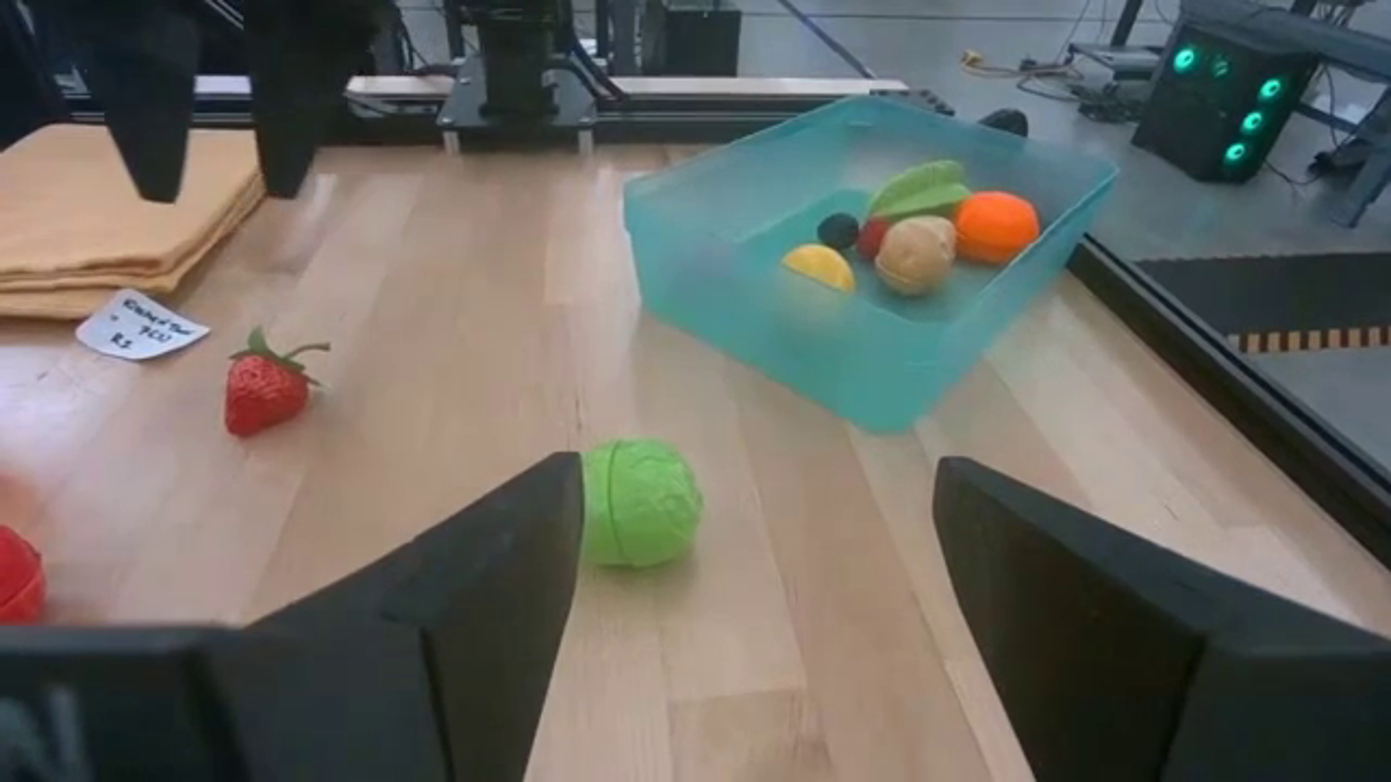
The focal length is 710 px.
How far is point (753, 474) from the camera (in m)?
0.309
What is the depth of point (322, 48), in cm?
24.9
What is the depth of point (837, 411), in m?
0.338
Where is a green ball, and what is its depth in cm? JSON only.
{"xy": [644, 502], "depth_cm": 24.9}
